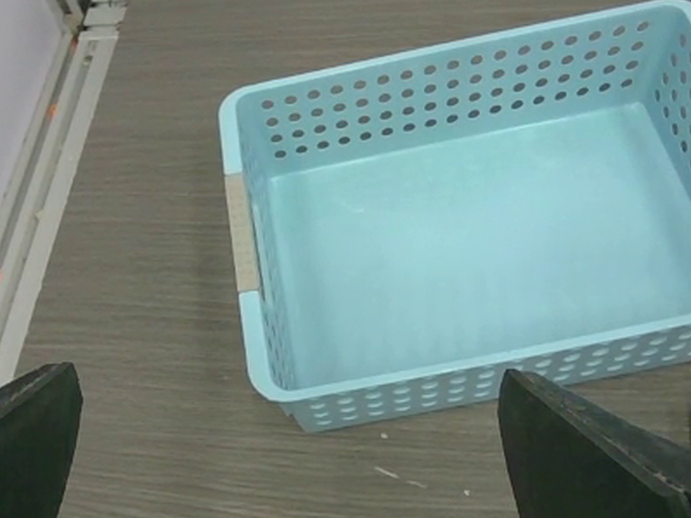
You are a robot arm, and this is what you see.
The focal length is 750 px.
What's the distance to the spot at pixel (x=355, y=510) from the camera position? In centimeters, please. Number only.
41.0
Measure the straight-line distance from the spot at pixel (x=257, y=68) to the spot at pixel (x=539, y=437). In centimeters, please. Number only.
51.1
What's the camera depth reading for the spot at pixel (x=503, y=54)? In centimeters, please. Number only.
47.7
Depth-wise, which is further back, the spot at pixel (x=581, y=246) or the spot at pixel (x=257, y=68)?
spot at pixel (x=257, y=68)
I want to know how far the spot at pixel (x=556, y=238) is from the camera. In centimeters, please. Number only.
48.4
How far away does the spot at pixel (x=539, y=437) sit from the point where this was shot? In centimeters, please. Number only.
12.7
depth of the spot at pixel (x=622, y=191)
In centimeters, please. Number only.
49.8
